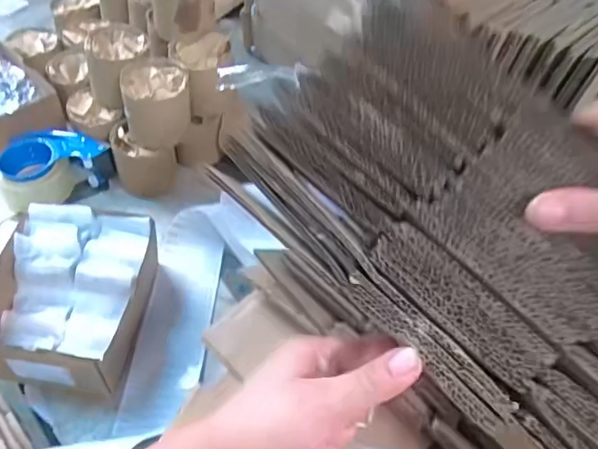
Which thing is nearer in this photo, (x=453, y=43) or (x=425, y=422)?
(x=425, y=422)

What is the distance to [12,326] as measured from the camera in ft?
1.853

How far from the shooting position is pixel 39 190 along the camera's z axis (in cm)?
70.5

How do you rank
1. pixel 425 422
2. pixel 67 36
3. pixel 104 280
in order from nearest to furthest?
pixel 425 422, pixel 104 280, pixel 67 36

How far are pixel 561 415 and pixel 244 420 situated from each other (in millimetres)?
162

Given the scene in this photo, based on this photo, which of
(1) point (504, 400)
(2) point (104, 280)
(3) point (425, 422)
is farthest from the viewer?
(2) point (104, 280)

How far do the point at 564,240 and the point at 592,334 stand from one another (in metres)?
0.050

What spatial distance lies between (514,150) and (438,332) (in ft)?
0.360

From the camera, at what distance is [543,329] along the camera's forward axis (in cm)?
29.1

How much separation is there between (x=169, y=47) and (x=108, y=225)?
27.1cm

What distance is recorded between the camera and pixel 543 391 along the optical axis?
0.937 feet

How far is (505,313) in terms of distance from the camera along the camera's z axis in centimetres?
29.3

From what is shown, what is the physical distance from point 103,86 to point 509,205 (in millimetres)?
629

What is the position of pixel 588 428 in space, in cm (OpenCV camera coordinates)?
(14.4, 10.3, 28.3)

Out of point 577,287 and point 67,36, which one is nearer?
point 577,287

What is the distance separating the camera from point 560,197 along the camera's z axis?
28.7 centimetres

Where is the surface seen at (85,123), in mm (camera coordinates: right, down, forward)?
(-314, -148, 736)

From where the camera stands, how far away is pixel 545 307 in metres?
0.293

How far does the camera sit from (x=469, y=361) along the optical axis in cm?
28.7

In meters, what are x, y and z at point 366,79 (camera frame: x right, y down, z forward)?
(0.075, -0.171, 0.638)

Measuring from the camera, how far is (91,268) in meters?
0.594

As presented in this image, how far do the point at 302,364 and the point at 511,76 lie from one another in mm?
427

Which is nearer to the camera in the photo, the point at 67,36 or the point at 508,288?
the point at 508,288
